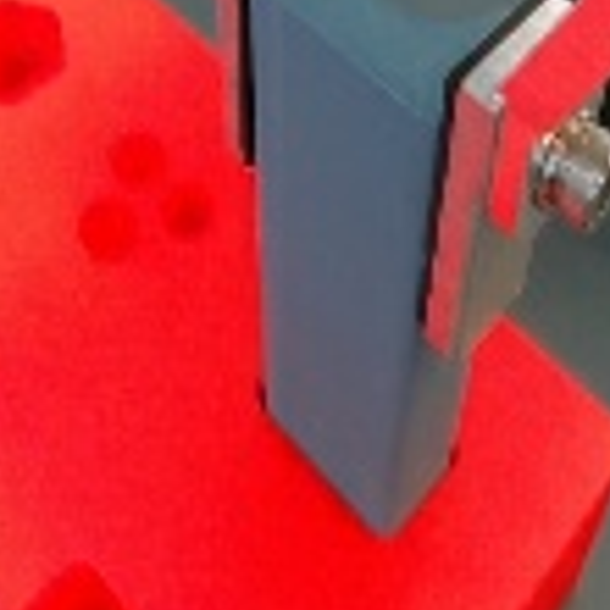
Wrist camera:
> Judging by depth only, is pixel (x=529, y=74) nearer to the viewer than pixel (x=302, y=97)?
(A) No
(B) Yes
B
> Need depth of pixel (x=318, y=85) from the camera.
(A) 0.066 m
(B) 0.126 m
B
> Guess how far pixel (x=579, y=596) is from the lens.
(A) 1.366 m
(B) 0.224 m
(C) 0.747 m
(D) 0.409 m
B
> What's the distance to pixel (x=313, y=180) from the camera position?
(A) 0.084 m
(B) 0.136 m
B
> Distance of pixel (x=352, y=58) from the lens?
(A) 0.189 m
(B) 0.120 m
B
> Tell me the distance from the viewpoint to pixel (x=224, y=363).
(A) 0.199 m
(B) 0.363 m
A
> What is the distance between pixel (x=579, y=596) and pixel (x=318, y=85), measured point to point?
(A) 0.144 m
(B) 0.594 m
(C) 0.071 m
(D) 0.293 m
A
